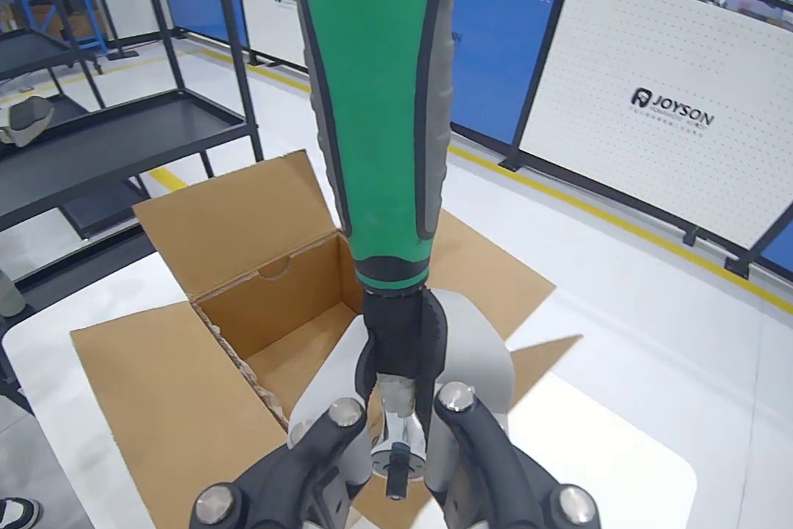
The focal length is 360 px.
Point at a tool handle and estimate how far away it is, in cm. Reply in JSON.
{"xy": [375, 2], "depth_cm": 5.4}
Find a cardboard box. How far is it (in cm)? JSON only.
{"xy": [199, 383], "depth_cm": 35.0}
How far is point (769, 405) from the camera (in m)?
1.305
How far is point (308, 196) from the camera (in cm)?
51.7
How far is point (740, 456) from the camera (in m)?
1.159
